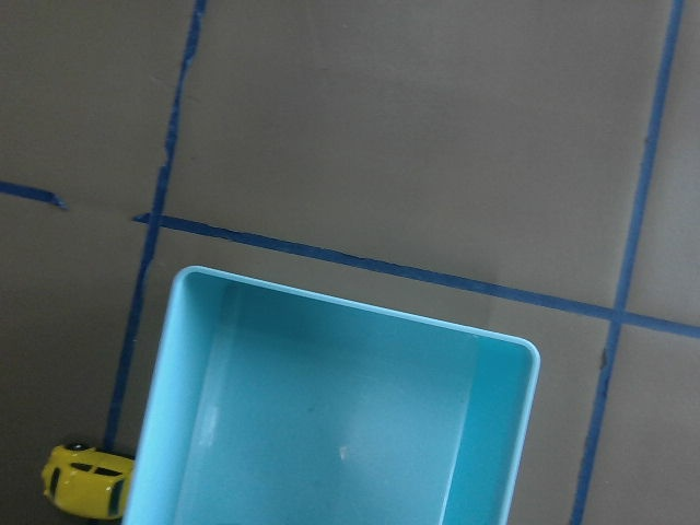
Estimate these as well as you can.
- Camera distance of the bin at x=328, y=416? Reply in plain English. Write "skip" for anything that's not in the picture.
- The bin at x=328, y=416 lies at roughly 434 mm from the camera.
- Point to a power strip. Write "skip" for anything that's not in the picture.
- skip
- Find the distance between the spot at x=474, y=261 and the camera. Reply in plain English.
- The spot at x=474, y=261 sits 439 mm from the camera.
- Find the depth of the spot at x=161, y=502. Reply in plain English.
- The z-distance from the camera to the spot at x=161, y=502 is 393 mm.
